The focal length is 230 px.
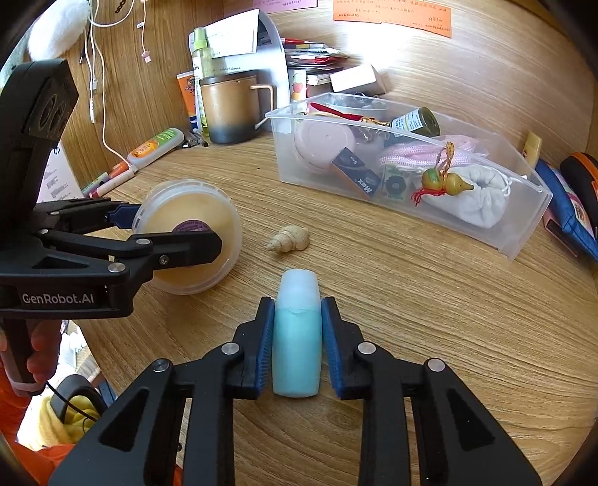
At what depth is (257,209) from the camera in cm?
20.4

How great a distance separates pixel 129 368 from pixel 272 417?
9.3 cm

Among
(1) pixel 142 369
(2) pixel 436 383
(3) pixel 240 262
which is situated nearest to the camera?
(2) pixel 436 383

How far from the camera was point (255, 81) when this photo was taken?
0.278 m

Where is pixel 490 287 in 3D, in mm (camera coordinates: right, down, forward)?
(152, 30, 131)

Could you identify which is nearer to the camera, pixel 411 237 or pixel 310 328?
pixel 310 328

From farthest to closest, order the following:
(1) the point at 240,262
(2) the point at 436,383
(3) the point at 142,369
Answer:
(1) the point at 240,262
(3) the point at 142,369
(2) the point at 436,383

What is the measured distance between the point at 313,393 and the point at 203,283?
9.0 centimetres

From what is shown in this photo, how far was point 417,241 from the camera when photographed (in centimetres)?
16.8

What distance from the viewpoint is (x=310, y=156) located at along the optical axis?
195 mm

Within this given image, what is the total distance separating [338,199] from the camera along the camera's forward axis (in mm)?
210

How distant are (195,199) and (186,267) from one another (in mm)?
40

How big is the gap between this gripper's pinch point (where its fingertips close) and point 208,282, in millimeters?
58

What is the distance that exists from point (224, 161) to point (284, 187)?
11.7 centimetres

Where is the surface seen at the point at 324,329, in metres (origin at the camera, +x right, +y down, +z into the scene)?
(0.014, 0.040, 0.109)

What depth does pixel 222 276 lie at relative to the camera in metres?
0.144

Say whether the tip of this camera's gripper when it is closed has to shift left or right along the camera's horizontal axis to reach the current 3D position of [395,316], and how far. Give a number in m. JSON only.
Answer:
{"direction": "right", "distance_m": 0.059}

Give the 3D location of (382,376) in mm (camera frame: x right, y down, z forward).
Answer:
(28, 41, 63)

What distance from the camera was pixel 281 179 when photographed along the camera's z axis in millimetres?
231

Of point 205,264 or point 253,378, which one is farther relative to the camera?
point 205,264

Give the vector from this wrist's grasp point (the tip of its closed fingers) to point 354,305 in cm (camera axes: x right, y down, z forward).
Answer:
(3.5, -0.2, 0.4)

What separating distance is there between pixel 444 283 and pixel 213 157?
314 mm

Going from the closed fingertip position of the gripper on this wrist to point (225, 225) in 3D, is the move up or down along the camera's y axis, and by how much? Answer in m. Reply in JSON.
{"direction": "up", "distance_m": 0.050}

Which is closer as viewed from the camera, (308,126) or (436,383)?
(436,383)

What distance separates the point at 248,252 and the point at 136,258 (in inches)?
3.61

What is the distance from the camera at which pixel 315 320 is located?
112 millimetres

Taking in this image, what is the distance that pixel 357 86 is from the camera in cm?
28.1
